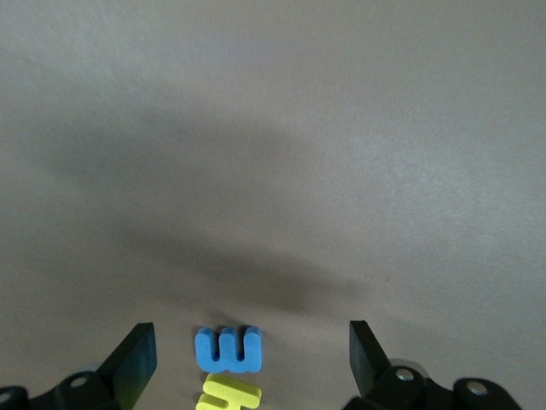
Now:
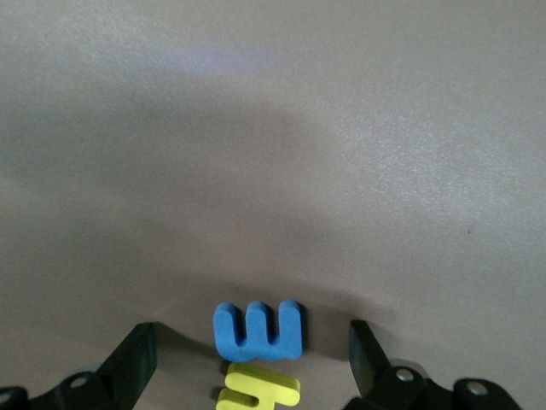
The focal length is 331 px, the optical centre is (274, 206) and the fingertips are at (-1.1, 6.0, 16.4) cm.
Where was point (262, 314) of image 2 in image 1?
[231, 337]
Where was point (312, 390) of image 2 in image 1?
[270, 397]
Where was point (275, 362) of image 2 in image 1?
[241, 374]
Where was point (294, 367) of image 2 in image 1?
[256, 378]
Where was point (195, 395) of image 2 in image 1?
[180, 397]
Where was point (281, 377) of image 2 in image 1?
[245, 386]
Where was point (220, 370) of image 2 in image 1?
[199, 379]
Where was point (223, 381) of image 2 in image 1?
[202, 387]
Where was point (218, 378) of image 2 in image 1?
[198, 386]
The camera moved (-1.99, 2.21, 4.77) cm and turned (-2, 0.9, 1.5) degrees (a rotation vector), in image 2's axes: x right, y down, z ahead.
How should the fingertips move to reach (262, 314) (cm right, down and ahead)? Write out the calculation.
Match in image 1: (231, 337)
Lens distortion: small
With the camera's turn undone = (231, 337) rotated by (2, -0.9, -1.5) degrees = (230, 325)
Shift in x = 230 - 262 = -32 px
Pixels from centre = 230 - 274 = -44 px
Depth = (focal length * move right - pixels from centre * move ahead) / shift = (331 * (-1.99) - (-44) * 4.77) / (-32) = (-658.69 - (-209.88)) / (-32) = -448.81 / (-32) = 14.0 cm
Right of the camera = (x - centre x) * depth / focal length = (262 - 274) * 14.0 / 331 = -0.5 cm
Down from the camera = (y - centre y) * depth / focal length = (314 - 206) * 14.0 / 331 = 4.6 cm
Offset = (right, down, depth) - fingertips = (-0.5, 4.6, 14.0) - (-1.1, 6.0, 16.4) = (0.6, -1.4, -2.4) cm
Between the fingers? maybe
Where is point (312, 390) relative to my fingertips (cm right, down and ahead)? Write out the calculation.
Match in image 1: (270, 397)
Lens distortion: small
With the camera's turn undone = (270, 397) rotated by (2, -0.9, -1.5) degrees = (270, 382)
Shift in x = 270 - 312 = -42 px
Pixels from centre = 270 - 274 = -4 px
Depth = (focal length * move right - pixels from centre * move ahead) / shift = (331 * (-1.99) - (-4) * 4.77) / (-42) = (-658.69 - (-19.08)) / (-42) = -639.61 / (-42) = 15.2 cm
Right of the camera = (x - centre x) * depth / focal length = (312 - 274) * 15.2 / 331 = 1.7 cm
Down from the camera = (y - centre y) * depth / focal length = (390 - 206) * 15.2 / 331 = 8.4 cm
Offset = (right, down, depth) - fingertips = (1.7, 8.4, 15.2) - (-1.1, 6.0, 16.4) = (2.8, 2.4, -1.2) cm
Between the fingers? no
